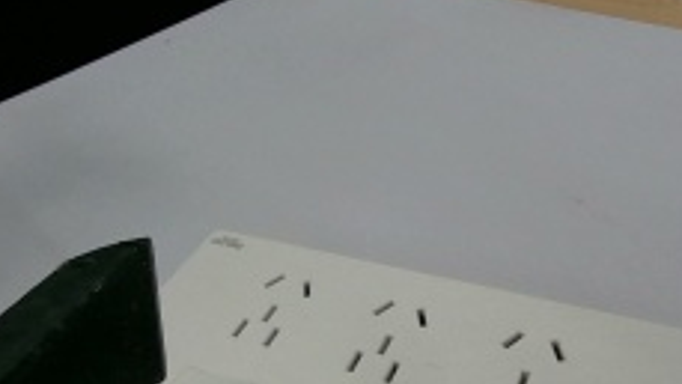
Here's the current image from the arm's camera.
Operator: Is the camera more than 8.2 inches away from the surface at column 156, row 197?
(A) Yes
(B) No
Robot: (A)
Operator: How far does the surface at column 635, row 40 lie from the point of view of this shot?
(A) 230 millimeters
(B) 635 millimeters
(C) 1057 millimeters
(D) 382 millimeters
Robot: (D)
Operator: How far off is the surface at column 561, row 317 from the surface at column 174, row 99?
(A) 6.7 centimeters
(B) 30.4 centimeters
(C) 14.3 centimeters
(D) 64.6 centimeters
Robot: (B)
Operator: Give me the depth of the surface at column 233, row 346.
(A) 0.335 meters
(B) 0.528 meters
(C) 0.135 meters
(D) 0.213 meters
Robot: (D)
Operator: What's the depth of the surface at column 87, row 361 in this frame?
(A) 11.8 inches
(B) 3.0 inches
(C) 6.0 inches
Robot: (B)
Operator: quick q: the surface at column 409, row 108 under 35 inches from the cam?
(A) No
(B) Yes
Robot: (B)
